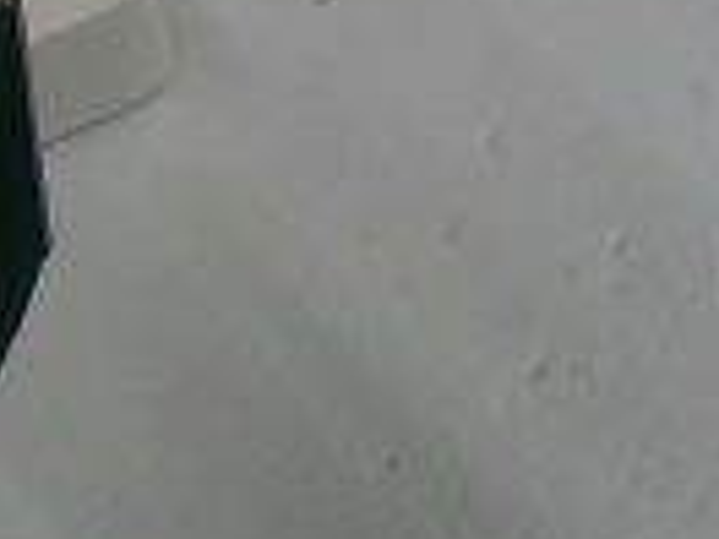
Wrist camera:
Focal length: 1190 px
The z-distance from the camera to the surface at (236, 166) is 206 millimetres.
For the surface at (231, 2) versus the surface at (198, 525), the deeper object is the surface at (231, 2).
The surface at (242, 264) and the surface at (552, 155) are 57 millimetres apart.
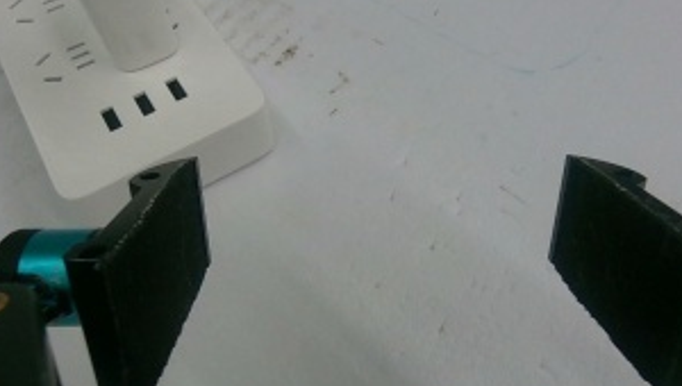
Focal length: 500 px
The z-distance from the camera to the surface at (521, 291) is 189 millimetres.
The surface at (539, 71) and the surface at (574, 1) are 61 millimetres apart.
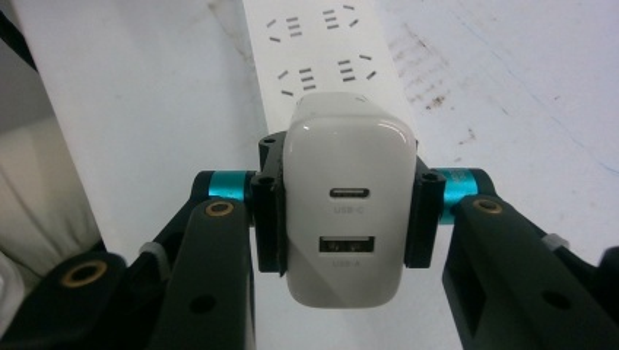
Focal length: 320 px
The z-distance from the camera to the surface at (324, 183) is 83 millimetres.
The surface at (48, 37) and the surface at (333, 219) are 302 millimetres apart.
